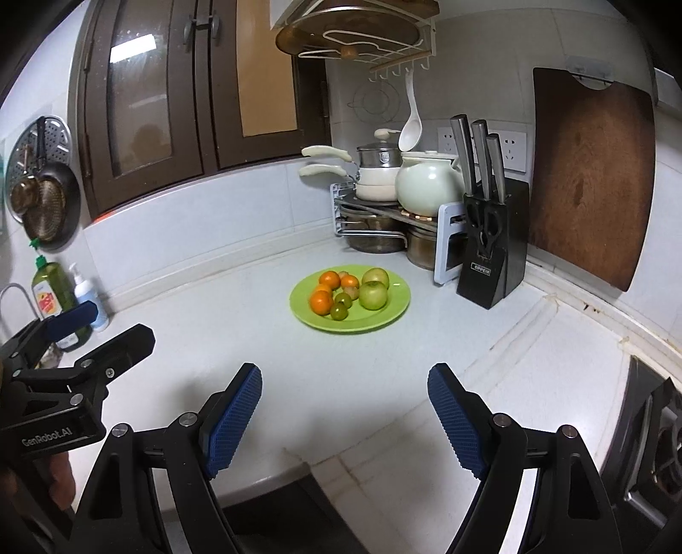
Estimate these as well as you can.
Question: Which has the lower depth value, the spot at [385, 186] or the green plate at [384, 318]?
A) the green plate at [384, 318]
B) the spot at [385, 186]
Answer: A)

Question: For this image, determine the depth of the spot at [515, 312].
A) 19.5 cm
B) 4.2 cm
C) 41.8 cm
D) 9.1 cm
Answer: C)

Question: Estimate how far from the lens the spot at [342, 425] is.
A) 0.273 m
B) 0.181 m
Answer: A)

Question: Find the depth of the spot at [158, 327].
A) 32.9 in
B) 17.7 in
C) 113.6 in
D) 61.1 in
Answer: B)

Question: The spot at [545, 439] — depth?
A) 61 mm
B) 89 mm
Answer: A)

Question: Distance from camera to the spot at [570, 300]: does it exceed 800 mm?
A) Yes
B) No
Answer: B)

